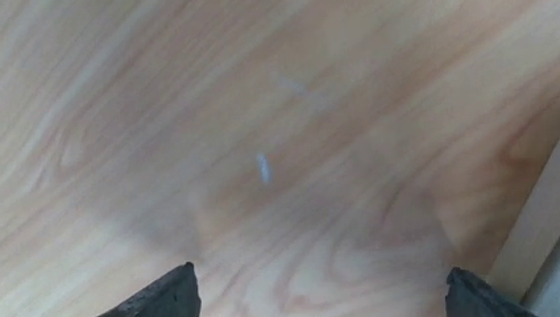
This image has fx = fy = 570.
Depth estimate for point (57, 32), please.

about 5.1 in

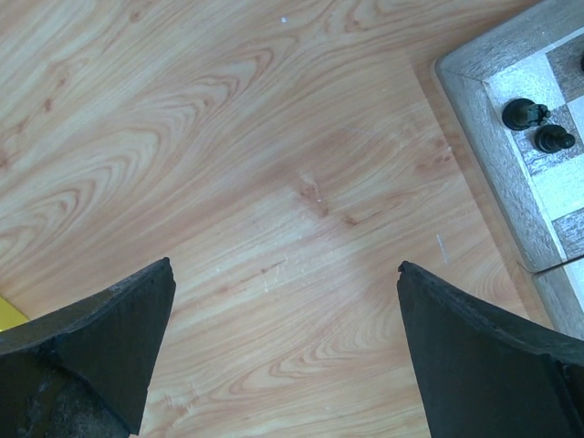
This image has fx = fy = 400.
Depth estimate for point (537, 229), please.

about 9.3 in

